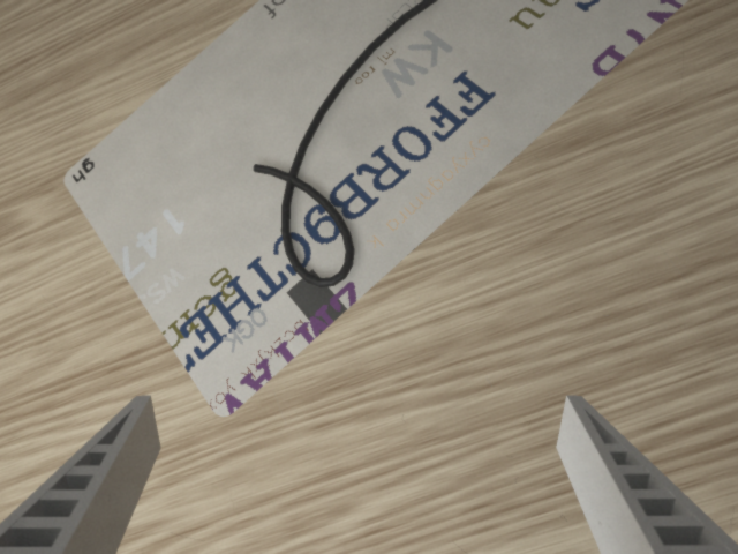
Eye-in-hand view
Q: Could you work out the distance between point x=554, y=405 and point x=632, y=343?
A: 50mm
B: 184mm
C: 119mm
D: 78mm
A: A
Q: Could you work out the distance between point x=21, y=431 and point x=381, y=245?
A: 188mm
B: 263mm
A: B
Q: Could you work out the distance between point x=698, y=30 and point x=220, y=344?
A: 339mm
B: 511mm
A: A
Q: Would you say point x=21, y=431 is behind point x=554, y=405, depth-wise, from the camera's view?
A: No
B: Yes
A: B
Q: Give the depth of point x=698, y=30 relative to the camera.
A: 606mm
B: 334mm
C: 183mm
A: B
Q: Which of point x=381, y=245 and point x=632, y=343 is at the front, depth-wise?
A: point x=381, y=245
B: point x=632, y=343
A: B
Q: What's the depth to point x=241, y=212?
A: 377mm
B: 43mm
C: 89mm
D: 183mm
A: A
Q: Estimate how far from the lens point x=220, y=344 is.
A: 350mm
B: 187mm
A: A
